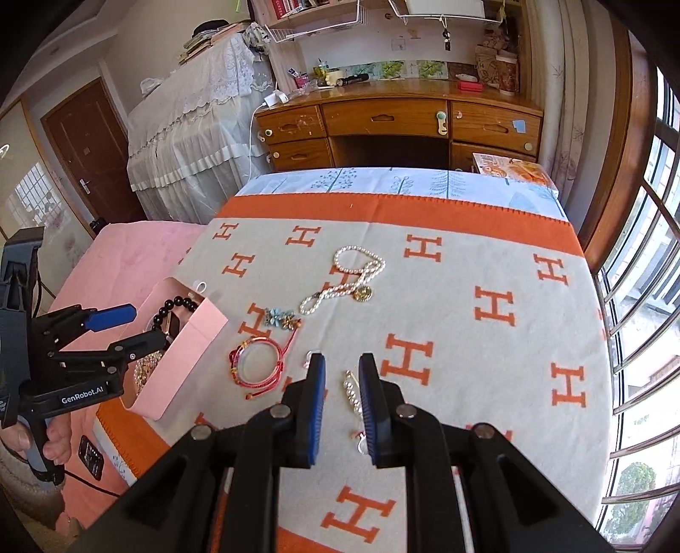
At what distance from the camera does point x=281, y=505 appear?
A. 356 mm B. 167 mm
B
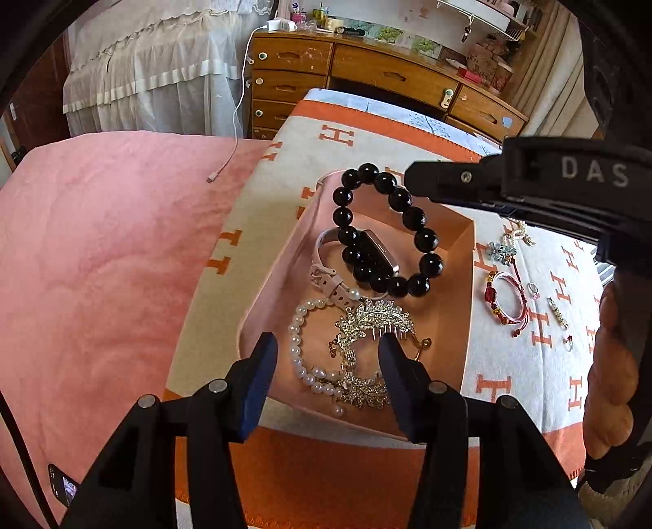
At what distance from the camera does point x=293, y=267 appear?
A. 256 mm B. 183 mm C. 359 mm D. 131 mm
B
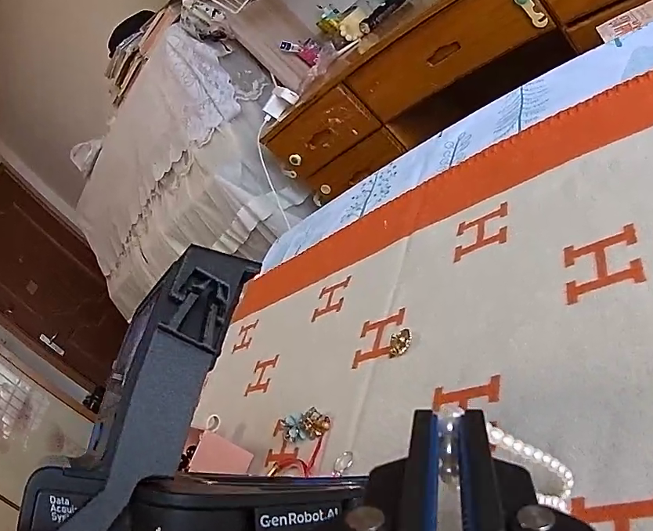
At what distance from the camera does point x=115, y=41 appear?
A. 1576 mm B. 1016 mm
A
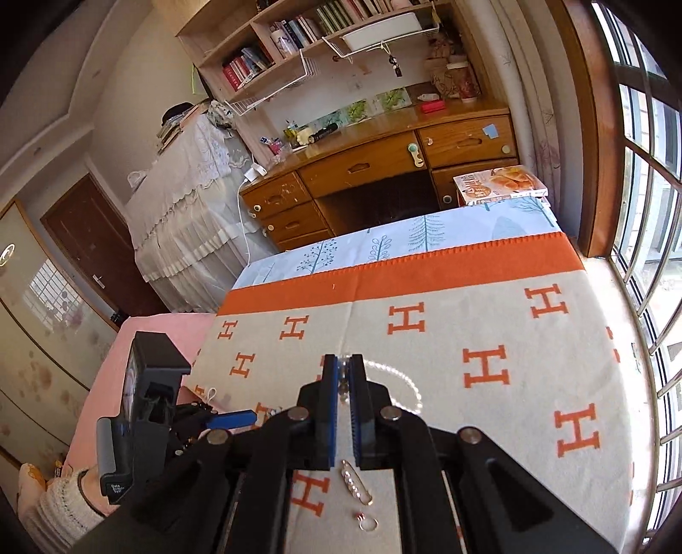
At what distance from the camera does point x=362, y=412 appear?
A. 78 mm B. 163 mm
A
